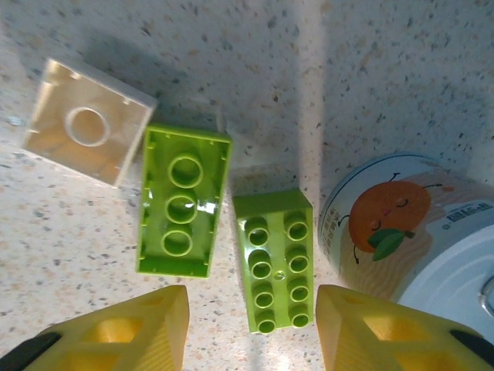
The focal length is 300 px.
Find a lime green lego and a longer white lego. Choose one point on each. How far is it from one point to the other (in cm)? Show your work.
Lime green lego: pixel (273, 220), depth ≈ 12.2 cm
Longer white lego: pixel (89, 119), depth ≈ 9.7 cm
Offset in the image plane ≈ 7.1 cm
Depth offset = 12.2 − 9.7 = 2.5 cm
Straight-line distance = √(offset in the image plane² + depth offset²) = √(7.1² + 2.5²) = 7.5 cm
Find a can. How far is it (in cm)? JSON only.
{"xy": [407, 223], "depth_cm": 10.0}
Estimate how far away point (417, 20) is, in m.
0.12
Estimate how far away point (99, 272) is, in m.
0.14
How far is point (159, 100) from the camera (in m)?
0.12
